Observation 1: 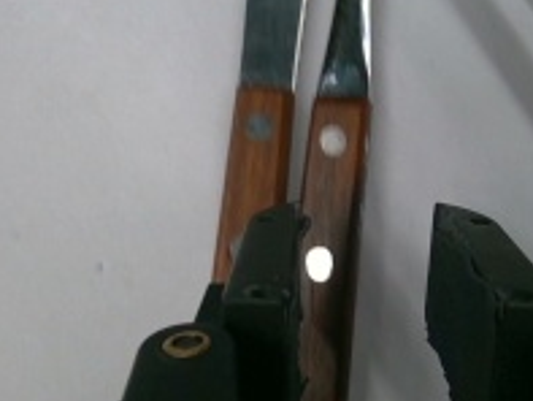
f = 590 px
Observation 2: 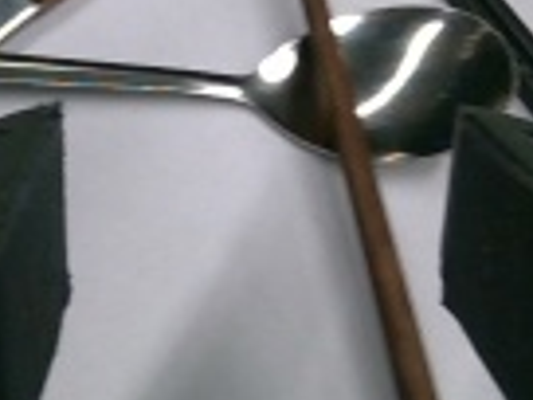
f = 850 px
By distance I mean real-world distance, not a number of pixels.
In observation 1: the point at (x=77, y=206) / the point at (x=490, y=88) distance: 4.0 inches
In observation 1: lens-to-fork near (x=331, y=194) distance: 4.8 inches
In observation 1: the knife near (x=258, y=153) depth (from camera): 5.1 inches
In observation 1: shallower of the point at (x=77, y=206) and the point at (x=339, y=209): The point at (x=339, y=209)
